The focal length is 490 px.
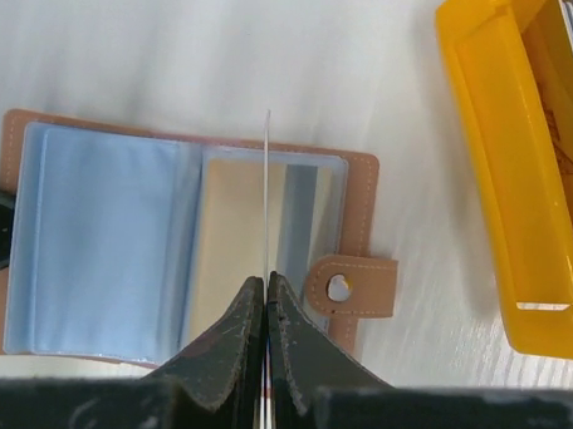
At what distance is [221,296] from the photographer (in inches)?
7.99

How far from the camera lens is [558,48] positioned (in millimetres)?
147

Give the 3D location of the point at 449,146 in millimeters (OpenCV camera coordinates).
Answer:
(64, -27, 195)

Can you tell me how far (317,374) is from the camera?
78 mm

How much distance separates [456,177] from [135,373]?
161 millimetres

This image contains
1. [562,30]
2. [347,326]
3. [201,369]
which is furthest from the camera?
[347,326]

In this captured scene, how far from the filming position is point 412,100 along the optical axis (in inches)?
7.83

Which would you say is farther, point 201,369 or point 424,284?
point 424,284

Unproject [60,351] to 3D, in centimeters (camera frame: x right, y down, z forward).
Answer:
(-9.4, 5.7, 20.2)

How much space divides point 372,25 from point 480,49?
0.187 ft

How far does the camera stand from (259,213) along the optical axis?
19.9 cm

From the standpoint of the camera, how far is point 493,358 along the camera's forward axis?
18.7 centimetres

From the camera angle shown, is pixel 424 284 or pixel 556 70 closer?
pixel 556 70

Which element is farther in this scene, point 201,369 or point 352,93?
point 352,93

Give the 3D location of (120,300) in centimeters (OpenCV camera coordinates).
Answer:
(-7.0, 3.6, 20.4)

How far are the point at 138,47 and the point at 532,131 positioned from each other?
17.1 cm

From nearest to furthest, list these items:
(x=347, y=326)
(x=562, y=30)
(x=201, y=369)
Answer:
(x=201, y=369) < (x=562, y=30) < (x=347, y=326)

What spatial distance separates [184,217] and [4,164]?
75 mm

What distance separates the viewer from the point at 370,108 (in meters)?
0.203

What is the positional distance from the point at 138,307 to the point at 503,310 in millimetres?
140

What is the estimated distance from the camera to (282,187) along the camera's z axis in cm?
19.8

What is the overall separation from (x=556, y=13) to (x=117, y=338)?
7.78 inches

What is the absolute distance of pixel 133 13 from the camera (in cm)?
22.9
